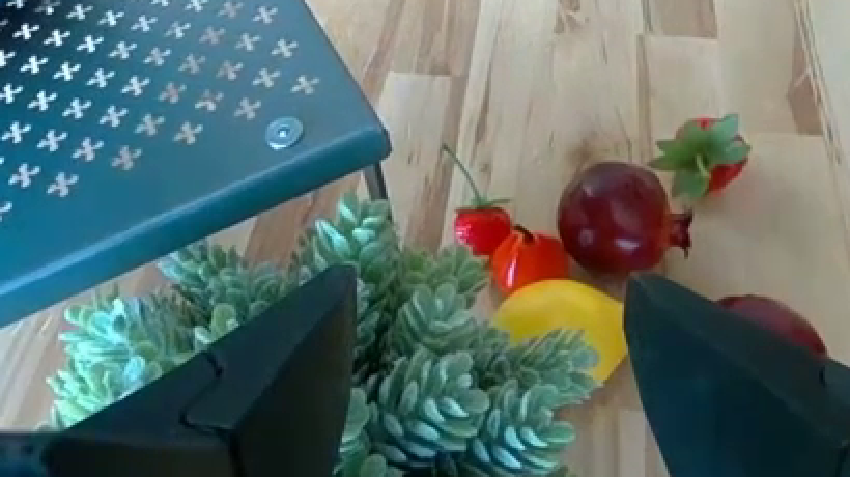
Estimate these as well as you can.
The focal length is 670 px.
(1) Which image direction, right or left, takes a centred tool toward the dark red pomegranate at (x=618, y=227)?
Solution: right
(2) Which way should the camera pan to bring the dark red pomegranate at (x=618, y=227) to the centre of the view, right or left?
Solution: right
